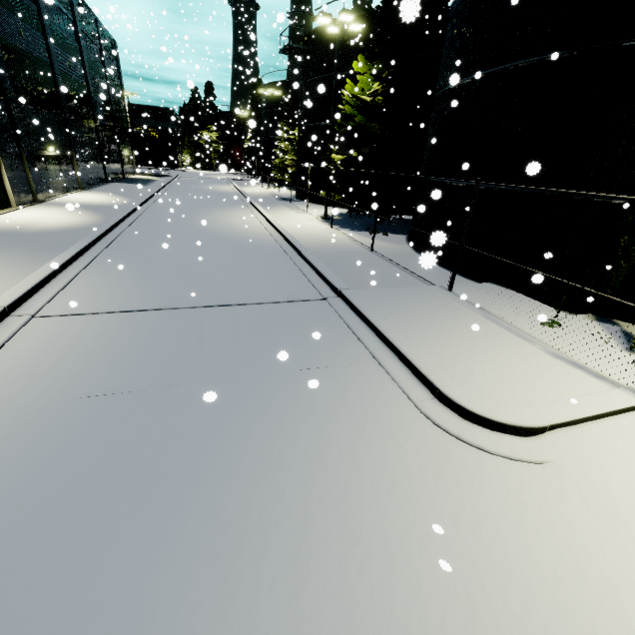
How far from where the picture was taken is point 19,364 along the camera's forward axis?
5283 millimetres

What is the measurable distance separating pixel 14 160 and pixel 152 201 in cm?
736

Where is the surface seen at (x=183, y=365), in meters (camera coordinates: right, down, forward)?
(-2.34, 0.84, 5.56)

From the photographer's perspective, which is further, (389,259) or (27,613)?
(389,259)

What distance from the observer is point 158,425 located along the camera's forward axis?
14.1 ft

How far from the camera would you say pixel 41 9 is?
20757 millimetres

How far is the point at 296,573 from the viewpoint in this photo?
9.43 feet

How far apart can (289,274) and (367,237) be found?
7300 millimetres

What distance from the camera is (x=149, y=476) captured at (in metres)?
3.64

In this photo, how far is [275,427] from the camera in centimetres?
441

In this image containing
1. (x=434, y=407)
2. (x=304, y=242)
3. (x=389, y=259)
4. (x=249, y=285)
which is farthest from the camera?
(x=304, y=242)

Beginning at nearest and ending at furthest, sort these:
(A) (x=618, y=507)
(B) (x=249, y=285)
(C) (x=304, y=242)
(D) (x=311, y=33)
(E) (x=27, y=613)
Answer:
(E) (x=27, y=613), (A) (x=618, y=507), (B) (x=249, y=285), (C) (x=304, y=242), (D) (x=311, y=33)

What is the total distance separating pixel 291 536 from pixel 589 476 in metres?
3.69

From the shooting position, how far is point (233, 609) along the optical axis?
8.59 ft

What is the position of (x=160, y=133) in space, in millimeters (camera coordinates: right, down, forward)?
(-31662, -37100, 64181)

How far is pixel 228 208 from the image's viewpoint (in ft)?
75.2

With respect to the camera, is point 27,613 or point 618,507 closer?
point 27,613

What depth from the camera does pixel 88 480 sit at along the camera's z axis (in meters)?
3.54

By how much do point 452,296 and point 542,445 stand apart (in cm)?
515

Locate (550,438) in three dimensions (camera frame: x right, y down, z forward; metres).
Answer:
(3.24, 1.68, 4.45)

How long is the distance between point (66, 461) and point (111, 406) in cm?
93

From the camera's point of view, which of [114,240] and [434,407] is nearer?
[434,407]

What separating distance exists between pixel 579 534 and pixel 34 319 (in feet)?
31.3
